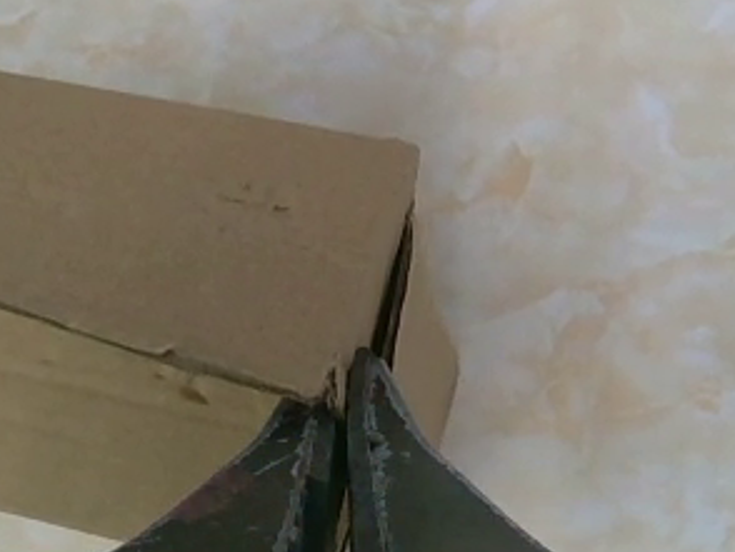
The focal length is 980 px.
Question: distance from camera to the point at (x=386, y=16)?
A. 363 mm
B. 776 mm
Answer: A. 363 mm

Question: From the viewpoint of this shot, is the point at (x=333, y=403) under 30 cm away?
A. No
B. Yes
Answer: B. Yes

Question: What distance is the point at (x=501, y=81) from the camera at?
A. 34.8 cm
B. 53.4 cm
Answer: A. 34.8 cm

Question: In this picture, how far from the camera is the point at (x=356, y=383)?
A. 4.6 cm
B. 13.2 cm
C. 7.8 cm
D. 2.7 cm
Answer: B. 13.2 cm

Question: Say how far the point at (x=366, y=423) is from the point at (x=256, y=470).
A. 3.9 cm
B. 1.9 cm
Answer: B. 1.9 cm

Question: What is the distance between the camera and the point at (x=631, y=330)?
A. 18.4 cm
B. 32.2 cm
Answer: B. 32.2 cm

